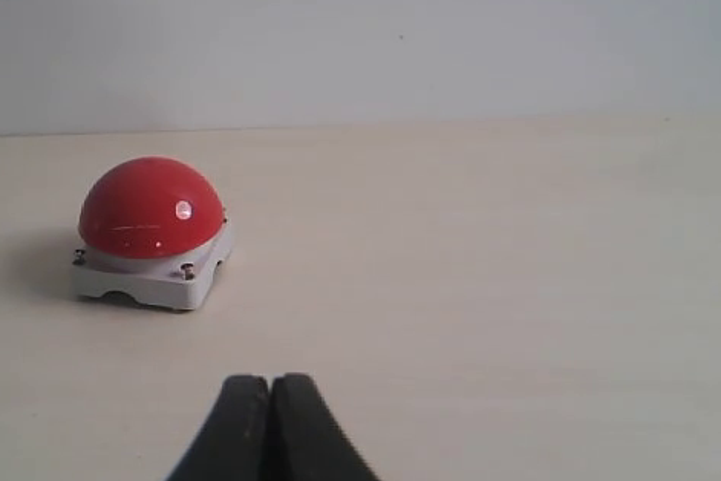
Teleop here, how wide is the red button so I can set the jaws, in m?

Approximately 0.085 metres

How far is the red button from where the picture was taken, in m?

Approximately 0.444 metres

